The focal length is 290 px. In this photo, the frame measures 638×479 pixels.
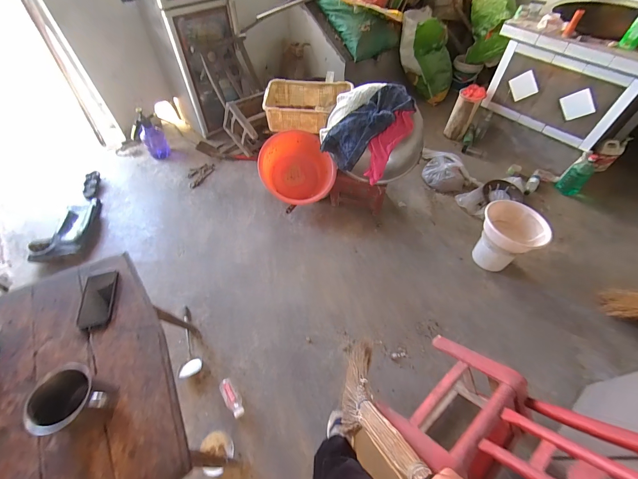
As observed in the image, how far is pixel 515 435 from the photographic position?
947 mm

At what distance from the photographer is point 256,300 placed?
1.47 metres

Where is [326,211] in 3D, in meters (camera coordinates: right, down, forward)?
(0.045, -0.178, 1.803)

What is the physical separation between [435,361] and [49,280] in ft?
4.53

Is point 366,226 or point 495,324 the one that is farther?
point 366,226

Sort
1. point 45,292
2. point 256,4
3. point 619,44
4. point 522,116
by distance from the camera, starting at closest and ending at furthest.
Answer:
point 45,292
point 619,44
point 522,116
point 256,4

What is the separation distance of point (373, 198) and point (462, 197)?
64.3 cm

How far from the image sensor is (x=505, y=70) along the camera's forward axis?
1.90 meters

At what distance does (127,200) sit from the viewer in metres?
1.85

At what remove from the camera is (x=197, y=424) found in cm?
111.9

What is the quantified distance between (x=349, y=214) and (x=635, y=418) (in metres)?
1.40

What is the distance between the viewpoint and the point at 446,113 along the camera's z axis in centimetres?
252.1

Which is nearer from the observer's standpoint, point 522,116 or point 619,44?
point 619,44

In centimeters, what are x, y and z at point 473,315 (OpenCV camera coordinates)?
(73.8, 36.3, 137.0)

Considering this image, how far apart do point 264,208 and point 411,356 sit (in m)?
1.17

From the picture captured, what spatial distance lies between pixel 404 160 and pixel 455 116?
2.823 ft

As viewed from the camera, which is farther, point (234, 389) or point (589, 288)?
point (589, 288)

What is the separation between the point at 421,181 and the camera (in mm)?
2005

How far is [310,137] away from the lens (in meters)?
1.69

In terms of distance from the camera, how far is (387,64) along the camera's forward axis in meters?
2.39

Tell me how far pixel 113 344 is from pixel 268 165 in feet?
4.04

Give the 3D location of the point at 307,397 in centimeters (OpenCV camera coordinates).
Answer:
(-5.0, 65.8, 119.8)

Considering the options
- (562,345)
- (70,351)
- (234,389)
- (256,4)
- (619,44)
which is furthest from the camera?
(256,4)
